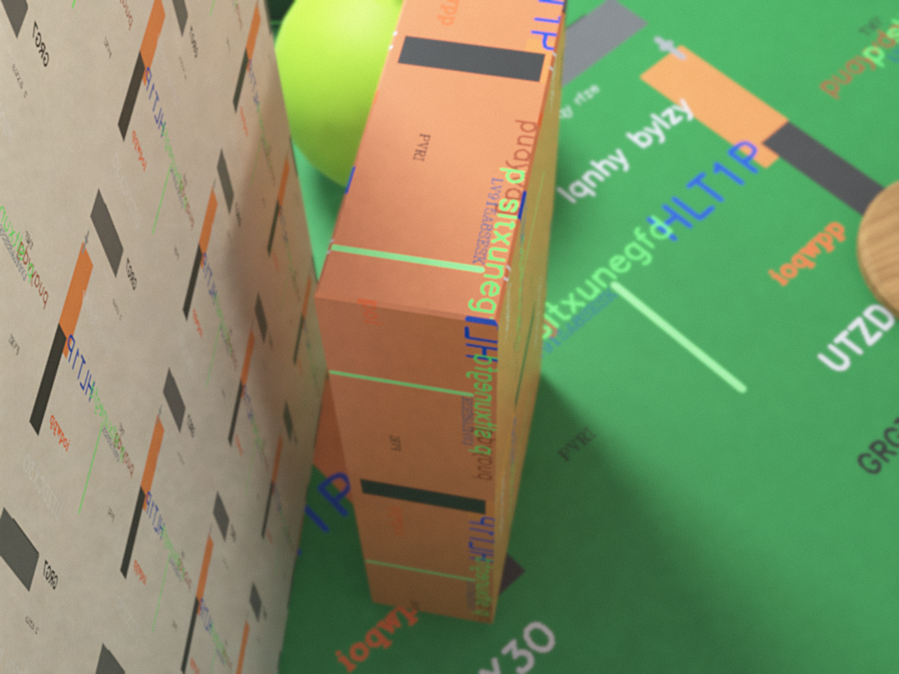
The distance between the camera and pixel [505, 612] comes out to 0.392m.
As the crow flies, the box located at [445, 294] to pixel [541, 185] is 0.062m.
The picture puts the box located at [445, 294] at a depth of 0.254m.
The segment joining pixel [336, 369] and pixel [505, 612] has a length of 0.142m.
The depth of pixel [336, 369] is 0.278m.
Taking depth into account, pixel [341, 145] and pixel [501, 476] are 0.148m apart.
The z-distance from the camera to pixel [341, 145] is 0.428m.
